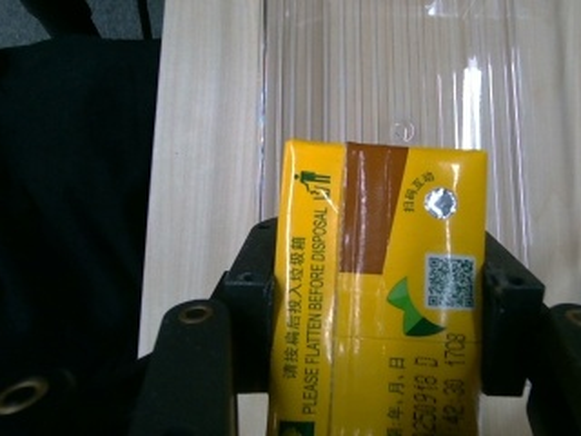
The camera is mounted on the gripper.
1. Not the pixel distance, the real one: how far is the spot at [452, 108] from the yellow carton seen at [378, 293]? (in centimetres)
20.2 centimetres
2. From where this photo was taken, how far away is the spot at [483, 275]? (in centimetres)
7.3 centimetres
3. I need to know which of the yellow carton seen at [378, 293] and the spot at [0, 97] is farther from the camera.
the spot at [0, 97]
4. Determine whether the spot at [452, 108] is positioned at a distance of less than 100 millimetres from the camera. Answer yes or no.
no
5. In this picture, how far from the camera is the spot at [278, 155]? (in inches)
9.3 inches
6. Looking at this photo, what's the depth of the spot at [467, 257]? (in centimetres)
7.4 centimetres
